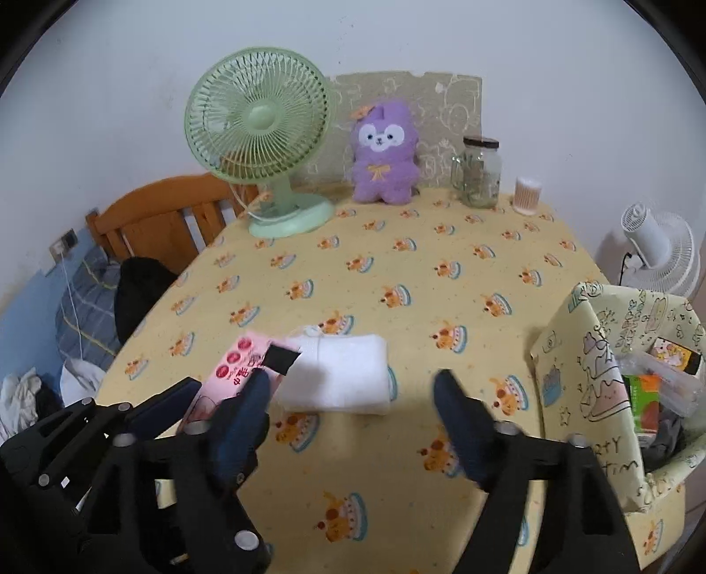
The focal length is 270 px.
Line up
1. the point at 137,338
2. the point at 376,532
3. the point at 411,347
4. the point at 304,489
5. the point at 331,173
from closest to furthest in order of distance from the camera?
the point at 376,532 → the point at 304,489 → the point at 411,347 → the point at 137,338 → the point at 331,173

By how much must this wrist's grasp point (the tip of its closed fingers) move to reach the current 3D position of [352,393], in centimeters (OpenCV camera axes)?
(0.1, 3.3, 7.2)

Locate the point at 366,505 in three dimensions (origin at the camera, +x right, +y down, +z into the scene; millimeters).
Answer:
(11, 141, 150)

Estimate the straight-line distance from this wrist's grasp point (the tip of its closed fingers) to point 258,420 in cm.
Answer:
5.0

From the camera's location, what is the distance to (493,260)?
344 millimetres

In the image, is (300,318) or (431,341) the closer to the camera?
(431,341)

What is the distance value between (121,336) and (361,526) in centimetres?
82.1

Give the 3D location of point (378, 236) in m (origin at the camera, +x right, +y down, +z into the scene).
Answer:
(0.043, -0.103, 0.417)

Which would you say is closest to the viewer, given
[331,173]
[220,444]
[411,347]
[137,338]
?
[220,444]

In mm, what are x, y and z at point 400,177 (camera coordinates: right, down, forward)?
(96, -240, 479)

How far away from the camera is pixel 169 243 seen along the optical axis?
31.35 inches

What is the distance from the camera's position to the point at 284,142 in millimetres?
334

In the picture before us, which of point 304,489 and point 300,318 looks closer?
point 304,489

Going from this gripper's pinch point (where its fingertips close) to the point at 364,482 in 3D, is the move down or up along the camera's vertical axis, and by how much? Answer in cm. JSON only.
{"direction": "down", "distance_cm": 9.2}

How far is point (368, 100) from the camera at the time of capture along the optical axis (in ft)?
1.544

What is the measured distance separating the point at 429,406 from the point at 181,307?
34.5cm

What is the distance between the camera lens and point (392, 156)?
462 millimetres

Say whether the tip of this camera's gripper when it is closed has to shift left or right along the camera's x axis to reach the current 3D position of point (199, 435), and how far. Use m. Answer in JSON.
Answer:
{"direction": "left", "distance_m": 0.050}

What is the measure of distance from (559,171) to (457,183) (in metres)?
0.300

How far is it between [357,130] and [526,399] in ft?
1.774

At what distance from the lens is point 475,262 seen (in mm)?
344

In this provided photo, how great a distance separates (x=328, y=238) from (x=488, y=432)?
15.73 inches

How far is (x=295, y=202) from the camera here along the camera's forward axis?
51.2 cm

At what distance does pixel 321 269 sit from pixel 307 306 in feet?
0.241

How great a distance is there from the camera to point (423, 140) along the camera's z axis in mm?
511

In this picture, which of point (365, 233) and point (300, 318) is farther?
point (365, 233)

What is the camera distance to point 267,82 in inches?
10.48
